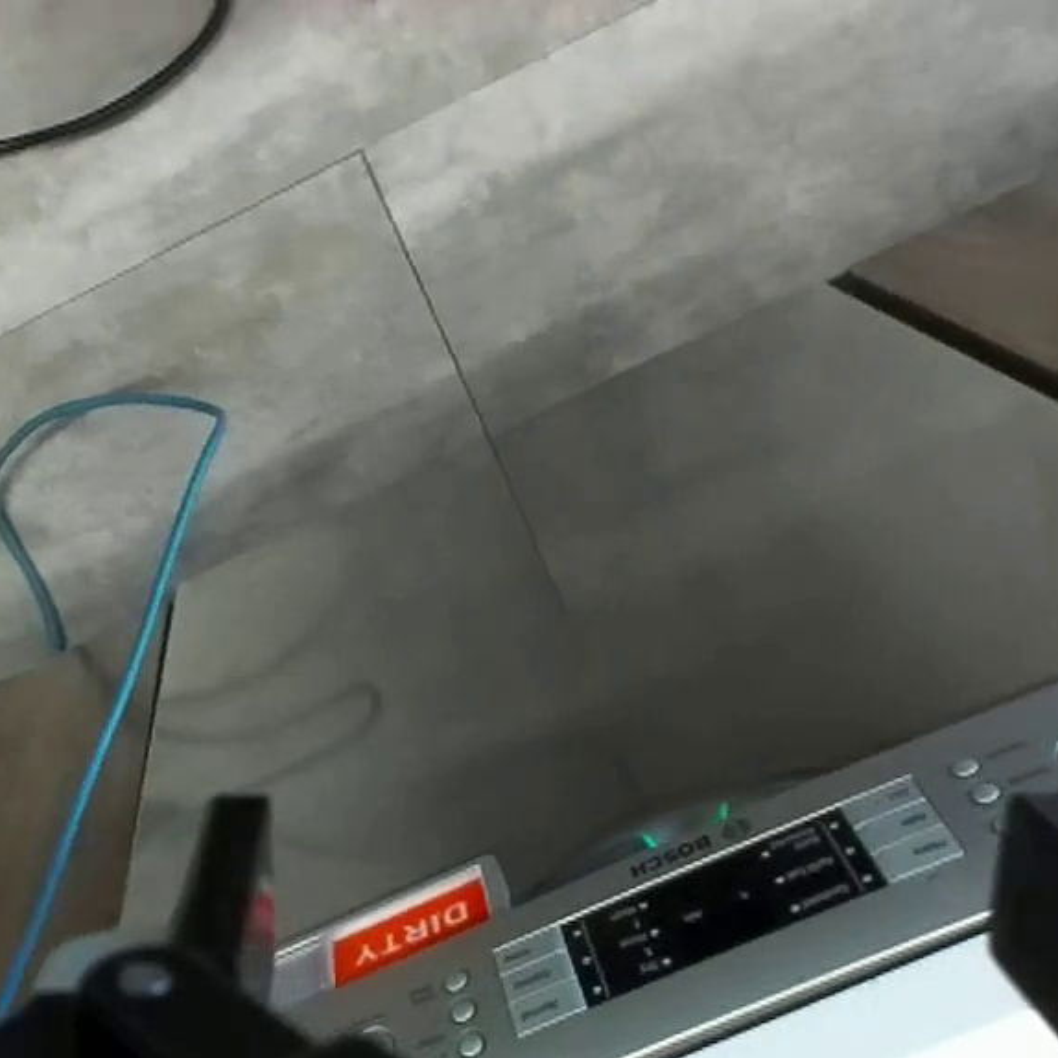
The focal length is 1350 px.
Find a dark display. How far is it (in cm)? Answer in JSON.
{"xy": [767, 887], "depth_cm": 51.6}
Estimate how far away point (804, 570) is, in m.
0.718
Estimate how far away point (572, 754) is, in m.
0.671
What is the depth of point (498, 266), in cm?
111.0
